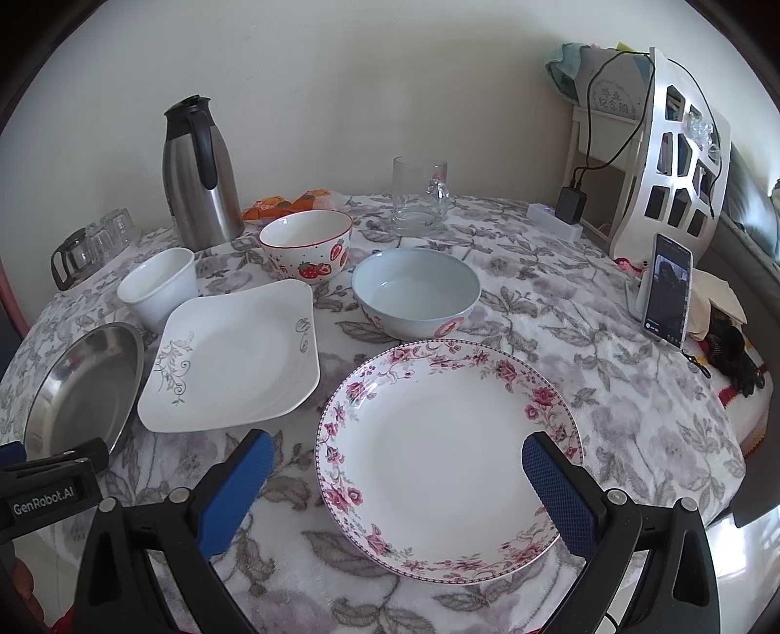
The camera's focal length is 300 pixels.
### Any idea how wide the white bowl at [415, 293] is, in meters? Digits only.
0.109

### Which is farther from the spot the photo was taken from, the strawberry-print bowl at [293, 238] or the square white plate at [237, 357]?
strawberry-print bowl

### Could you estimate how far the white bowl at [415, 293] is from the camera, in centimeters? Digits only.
28.9

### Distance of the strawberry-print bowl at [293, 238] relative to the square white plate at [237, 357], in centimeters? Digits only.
19.0

